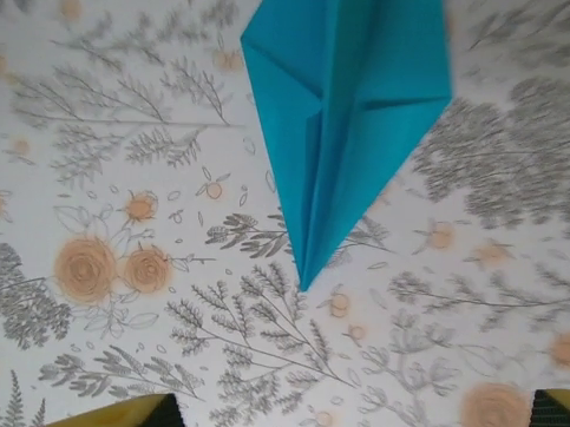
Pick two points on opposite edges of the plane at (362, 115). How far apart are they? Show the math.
Actual span ≈ 10.3 cm
Edges: (261, 127), (445, 107)
Span in the image = √((445 − 261)² + (127 − 107)²) = 185 px
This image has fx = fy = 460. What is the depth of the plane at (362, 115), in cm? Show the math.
Distance from the camera = focal length × actual span ÷ span in the image = 460 × 10.3 ÷ 185 = 25.6 cm
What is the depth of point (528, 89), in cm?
25.0
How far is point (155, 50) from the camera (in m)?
0.277
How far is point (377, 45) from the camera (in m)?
0.256
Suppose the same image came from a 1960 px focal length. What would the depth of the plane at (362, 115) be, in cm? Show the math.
Distance from the camera = focal length × actual span ÷ span in the image = 1960 × 10.3 ÷ 185 = 109.1 cm
